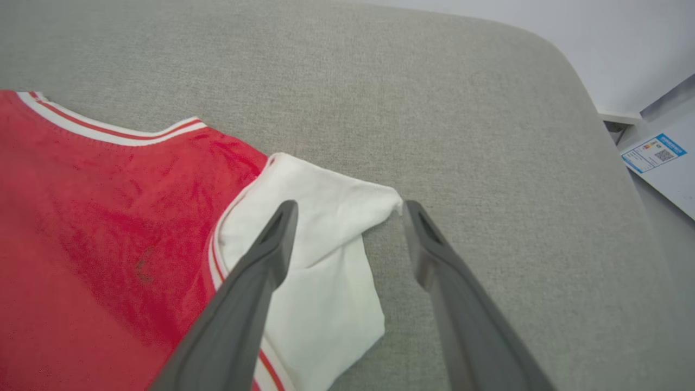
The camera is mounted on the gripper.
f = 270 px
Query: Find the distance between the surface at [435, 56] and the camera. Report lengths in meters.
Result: 0.27
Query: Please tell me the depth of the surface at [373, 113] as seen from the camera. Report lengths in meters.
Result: 0.22
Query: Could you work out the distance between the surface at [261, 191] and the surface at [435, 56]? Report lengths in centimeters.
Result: 23
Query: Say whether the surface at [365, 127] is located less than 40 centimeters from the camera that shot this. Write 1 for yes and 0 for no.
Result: 1
